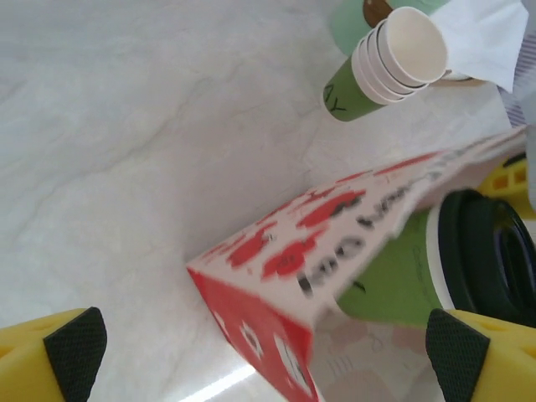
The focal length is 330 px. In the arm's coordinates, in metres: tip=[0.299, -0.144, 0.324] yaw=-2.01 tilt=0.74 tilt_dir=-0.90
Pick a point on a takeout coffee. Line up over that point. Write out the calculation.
Takeout coffee: at (394, 280)
Going straight down, the gripper lands at: (162, 283)
Offset right in the image ~ 0.107 m
Offset up in the image ~ 0.008 m
Image right, in the arm's axes = (cos(yaw), sin(yaw)) = (cos(-2.01), sin(-2.01)) = (-0.425, -0.905)
Image up, in the arm's axes = (-sin(yaw), cos(yaw)) = (0.905, -0.425)
Move = offset right * image right + offset up * image up = 0.107 * (-0.425, -0.905) + 0.008 * (0.905, -0.425) = (-0.038, -0.100) m
New position = tip + move = (0.299, -0.144) + (-0.038, -0.100) = (0.261, -0.244) m
Distance to move = sqrt((-0.038)**2 + (-0.100)**2) = 0.107 m
Lined up before the move (within 0.02 m)? 0.107 >= 0.02, so no
